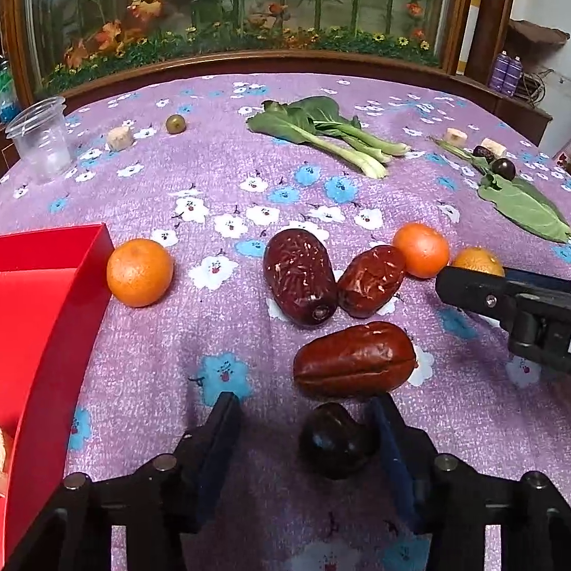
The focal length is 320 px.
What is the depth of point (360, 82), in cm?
47.8
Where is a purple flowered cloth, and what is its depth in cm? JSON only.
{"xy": [299, 556], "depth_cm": 9.1}
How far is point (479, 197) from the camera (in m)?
0.25
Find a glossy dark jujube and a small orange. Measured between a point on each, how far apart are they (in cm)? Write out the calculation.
Glossy dark jujube: pixel (299, 277), depth ≈ 13.9 cm
Small orange: pixel (140, 268), depth ≈ 13.7 cm
Offset in the image plane ≈ 7.7 cm
Depth offset = 13.9 - 13.7 = 0.2 cm
Distance = √(offset in the image plane² + depth offset²) = √(7.7² + 0.2²) = 7.7 cm
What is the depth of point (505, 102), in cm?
97.0
